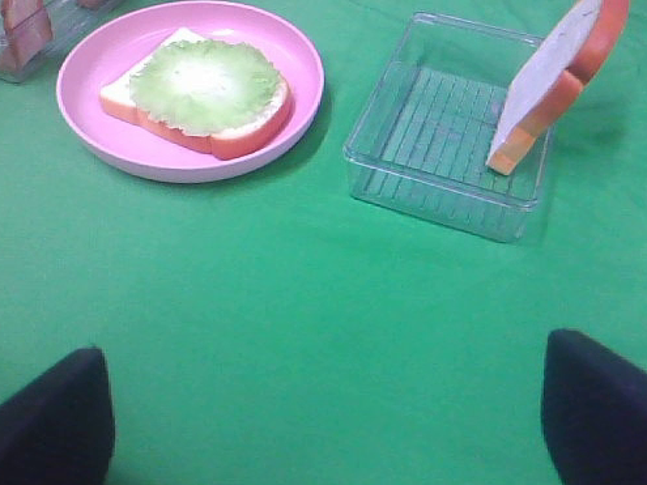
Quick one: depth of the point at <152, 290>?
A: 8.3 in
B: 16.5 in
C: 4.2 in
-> B
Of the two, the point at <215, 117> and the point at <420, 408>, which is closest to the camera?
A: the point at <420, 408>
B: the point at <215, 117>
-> A
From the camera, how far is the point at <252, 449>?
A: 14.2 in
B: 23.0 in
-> A
